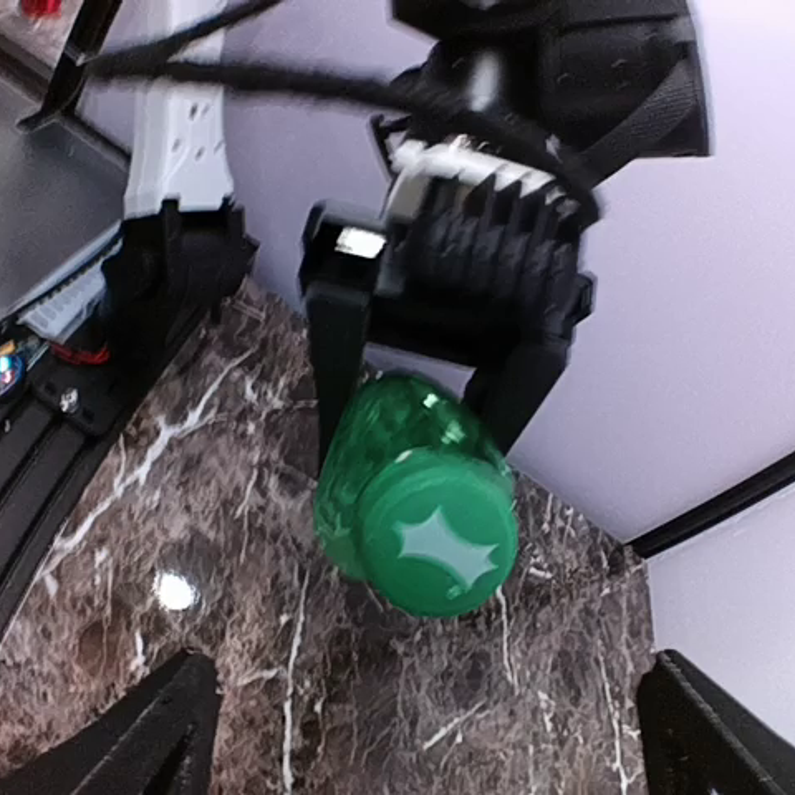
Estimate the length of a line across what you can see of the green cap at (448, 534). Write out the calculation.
Actual size ~ 2.8 cm
Edge pixels: (360, 527), (515, 540)
Size in pixels = sqrt((515 - 360)**2 + (540 - 527)**2) = 156 px
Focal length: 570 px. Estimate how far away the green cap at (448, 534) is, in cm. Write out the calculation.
Depth = focal length * actual size / size in pixels = 570 * 2.8 / 156 = 10.2 cm
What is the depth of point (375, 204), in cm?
54.1
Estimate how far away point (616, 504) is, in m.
0.804
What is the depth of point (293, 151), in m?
0.516
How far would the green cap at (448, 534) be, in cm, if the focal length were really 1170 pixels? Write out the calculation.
Depth = focal length * actual size / size in pixels = 1170 * 2.8 / 156 = 21.0 cm
